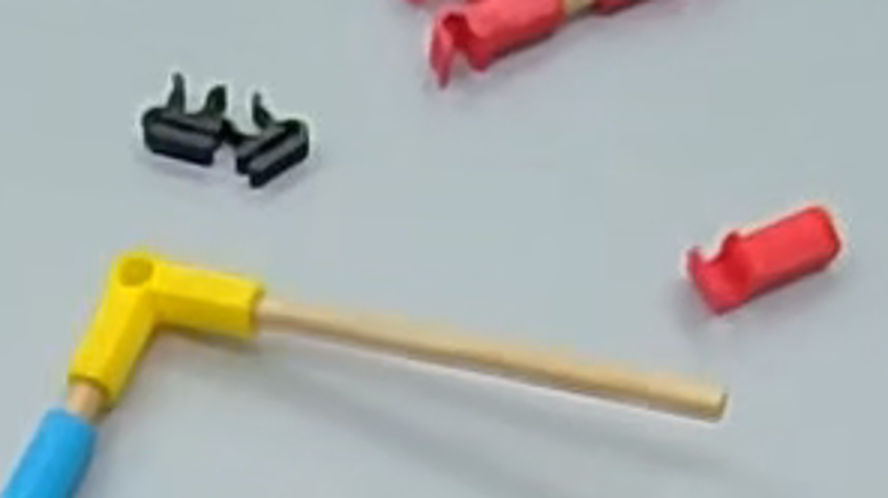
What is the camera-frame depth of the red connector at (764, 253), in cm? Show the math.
Edge pixels: (691, 289), (838, 224)
Actual size across the line of sight: about 2.6 cm
Apparent size = sqrt((838 - 691)^2 + (289 - 224)^2) = 161 px
Focal length: about 1920 px
Depth = focal length * actual size / apparent size = 1920 * 2.6 / 161 = 31.0 cm
